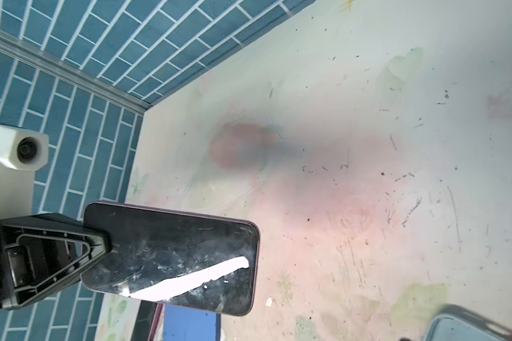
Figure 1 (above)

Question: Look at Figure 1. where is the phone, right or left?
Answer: left

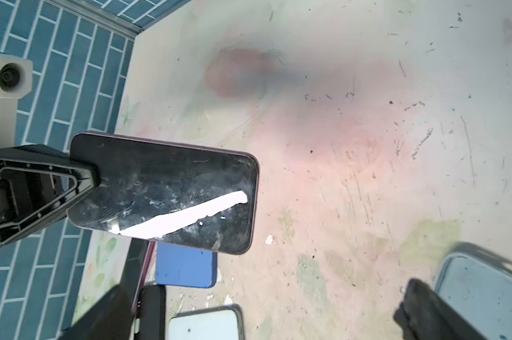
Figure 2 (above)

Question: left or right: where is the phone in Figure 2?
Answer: left

